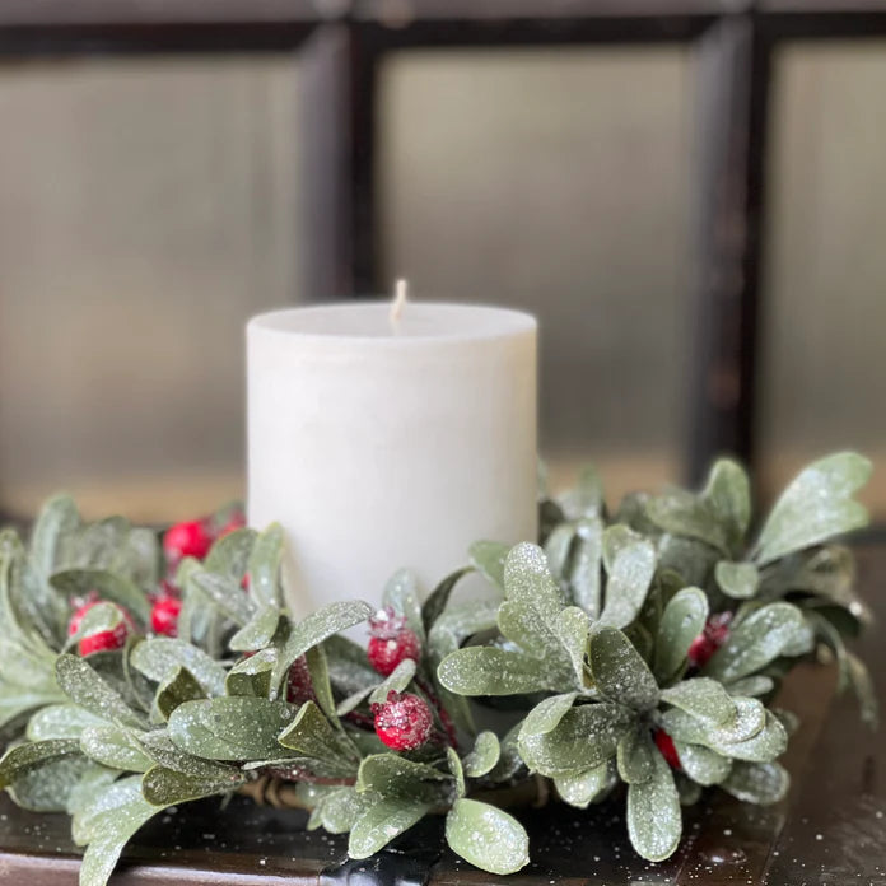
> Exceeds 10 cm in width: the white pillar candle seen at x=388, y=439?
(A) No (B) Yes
(A) No
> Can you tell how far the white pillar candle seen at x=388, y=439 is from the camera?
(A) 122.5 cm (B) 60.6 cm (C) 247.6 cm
(B) 60.6 cm
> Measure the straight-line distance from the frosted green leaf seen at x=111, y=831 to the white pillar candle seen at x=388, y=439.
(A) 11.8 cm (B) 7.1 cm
(A) 11.8 cm
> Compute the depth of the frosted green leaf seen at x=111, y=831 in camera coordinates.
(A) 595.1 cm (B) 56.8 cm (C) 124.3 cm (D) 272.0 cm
(B) 56.8 cm
